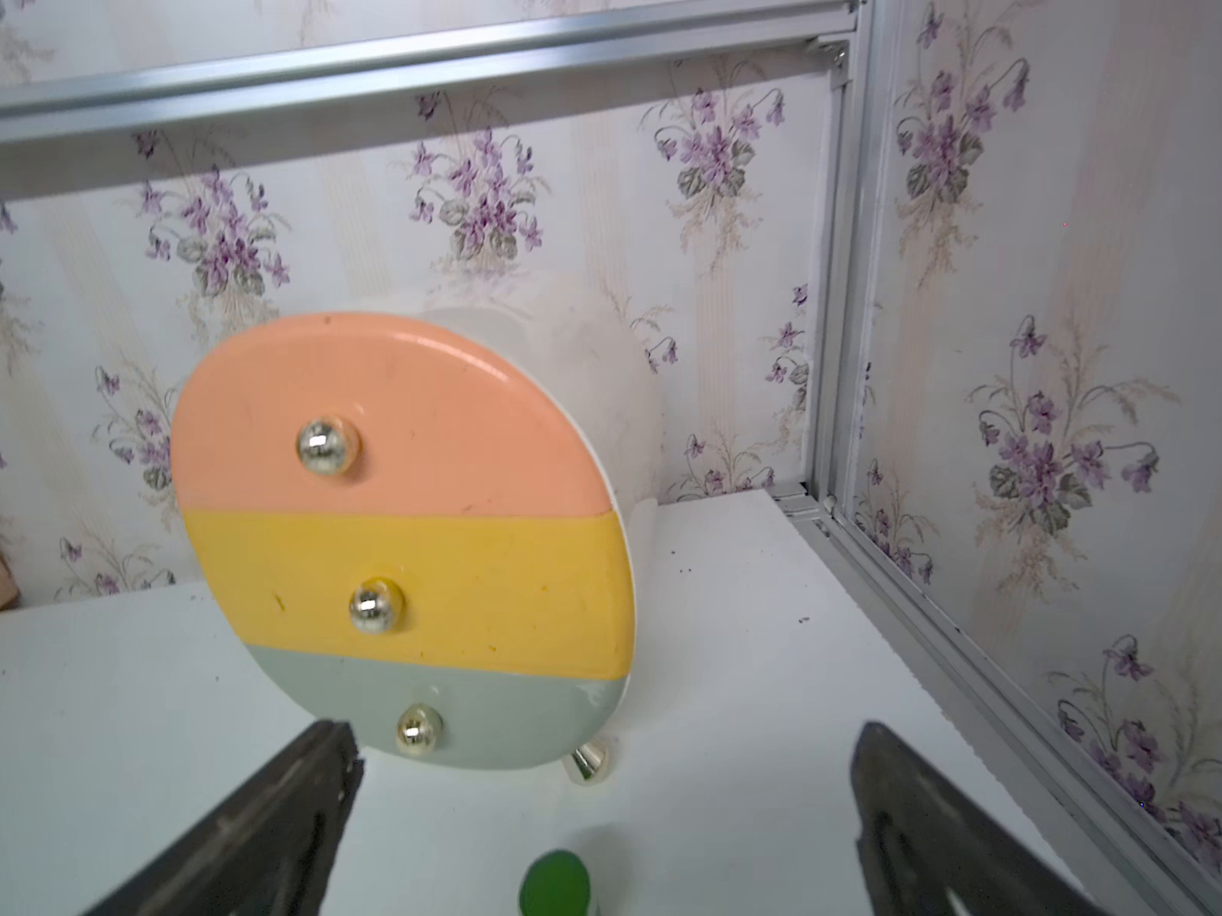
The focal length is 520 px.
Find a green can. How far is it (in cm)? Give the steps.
Location: (554, 881)
Endpoints: (521, 883), (590, 883)
Apparent size = 590 − 521 = 69 px
Real size ≈ 3.0 cm
Depth = focal length × real size ÷ apparent size = 520 × 3.0 ÷ 69 = 22.6 cm
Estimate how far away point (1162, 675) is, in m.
0.279
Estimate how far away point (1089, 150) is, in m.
0.283
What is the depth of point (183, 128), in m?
0.419
